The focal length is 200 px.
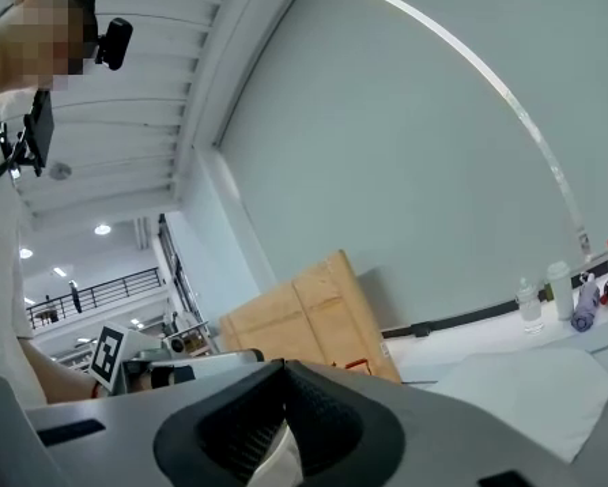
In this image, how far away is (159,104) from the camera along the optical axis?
163.7 centimetres

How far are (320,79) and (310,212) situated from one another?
0.892 m

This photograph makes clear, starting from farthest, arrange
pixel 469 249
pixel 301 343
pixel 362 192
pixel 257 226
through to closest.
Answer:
pixel 257 226 → pixel 301 343 → pixel 362 192 → pixel 469 249

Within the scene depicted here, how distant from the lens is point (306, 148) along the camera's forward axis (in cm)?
134.2

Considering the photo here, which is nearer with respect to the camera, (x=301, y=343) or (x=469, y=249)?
(x=469, y=249)

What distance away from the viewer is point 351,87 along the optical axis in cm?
102.3

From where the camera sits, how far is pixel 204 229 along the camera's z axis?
231.3 cm

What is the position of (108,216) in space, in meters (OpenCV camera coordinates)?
(-2.683, -0.422, 2.096)

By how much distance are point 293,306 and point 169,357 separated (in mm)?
1186

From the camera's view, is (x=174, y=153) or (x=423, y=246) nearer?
(x=423, y=246)

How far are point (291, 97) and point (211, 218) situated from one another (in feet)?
4.783

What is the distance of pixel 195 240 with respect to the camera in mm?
2653

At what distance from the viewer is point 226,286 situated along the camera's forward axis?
2.196 metres

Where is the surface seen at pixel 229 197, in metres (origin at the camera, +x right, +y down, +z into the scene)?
(-0.756, -0.475, 1.981)

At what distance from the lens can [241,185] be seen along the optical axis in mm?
1978

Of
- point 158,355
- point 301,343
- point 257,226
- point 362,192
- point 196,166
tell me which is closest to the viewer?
point 158,355

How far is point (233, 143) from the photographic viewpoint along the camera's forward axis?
1.940 metres

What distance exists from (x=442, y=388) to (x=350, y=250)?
895mm

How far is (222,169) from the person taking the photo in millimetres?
2106

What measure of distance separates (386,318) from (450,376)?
0.685 m

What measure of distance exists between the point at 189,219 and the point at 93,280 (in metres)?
4.316

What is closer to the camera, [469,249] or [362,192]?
[469,249]

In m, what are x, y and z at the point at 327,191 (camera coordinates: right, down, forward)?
(0.151, -0.337, 1.304)
